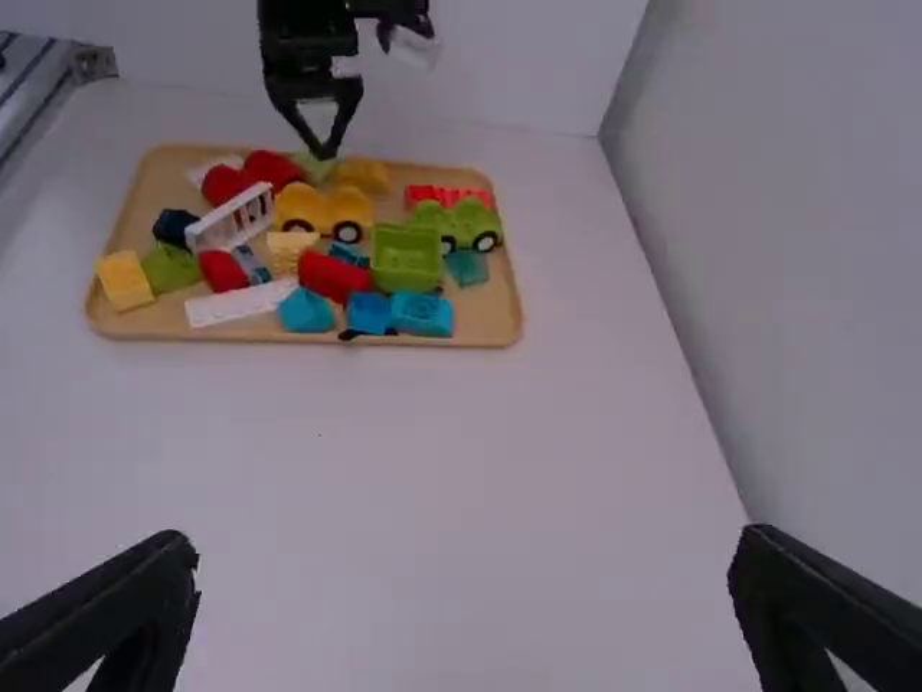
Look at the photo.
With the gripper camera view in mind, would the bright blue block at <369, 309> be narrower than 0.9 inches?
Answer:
no
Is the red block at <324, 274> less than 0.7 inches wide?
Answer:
no
